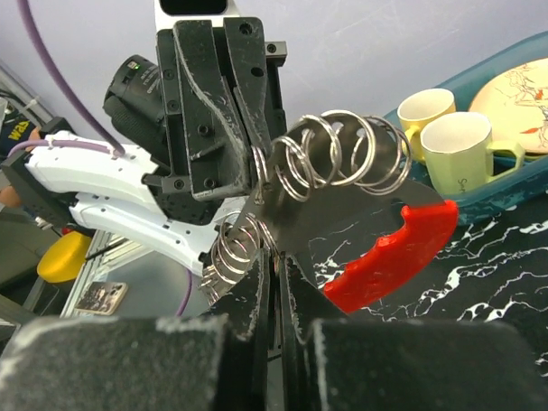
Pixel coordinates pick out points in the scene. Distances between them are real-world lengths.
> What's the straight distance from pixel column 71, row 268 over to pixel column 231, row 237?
232.5 cm
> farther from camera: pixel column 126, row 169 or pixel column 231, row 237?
pixel column 126, row 169
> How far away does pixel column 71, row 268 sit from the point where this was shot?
212.3 cm
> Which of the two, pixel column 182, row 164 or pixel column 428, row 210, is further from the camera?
pixel column 182, row 164
